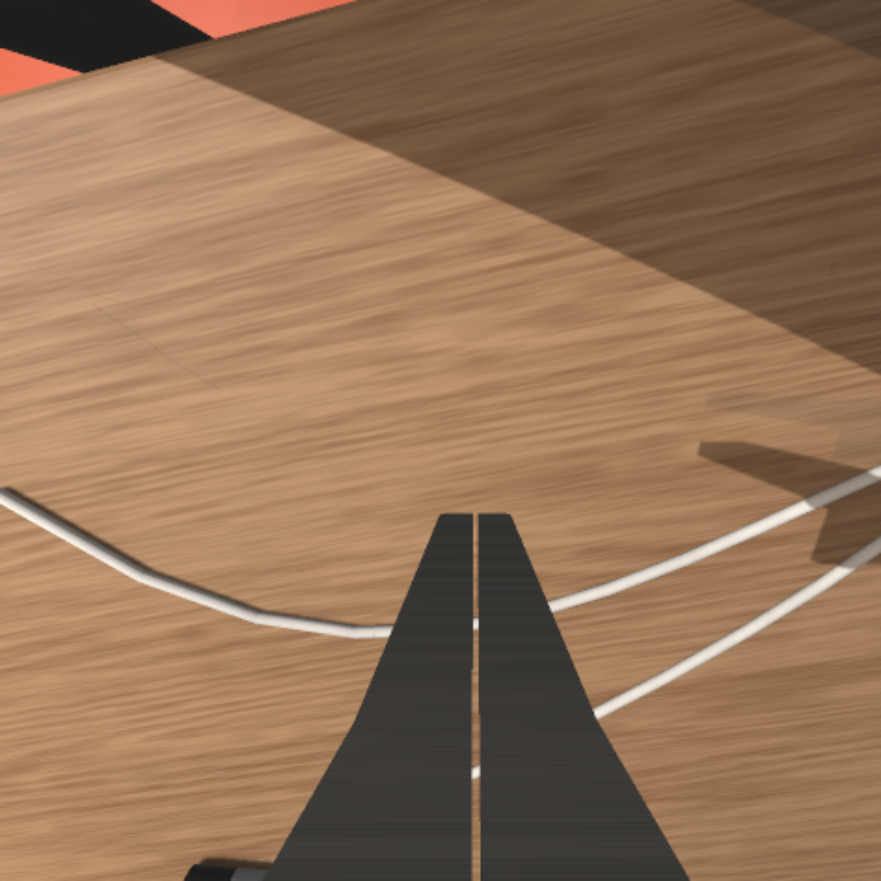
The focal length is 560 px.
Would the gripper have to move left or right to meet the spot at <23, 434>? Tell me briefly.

Easy: left.

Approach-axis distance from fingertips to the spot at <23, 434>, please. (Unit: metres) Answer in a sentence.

I'd say 0.086 m.

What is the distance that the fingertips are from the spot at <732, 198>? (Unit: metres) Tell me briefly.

0.135 m.

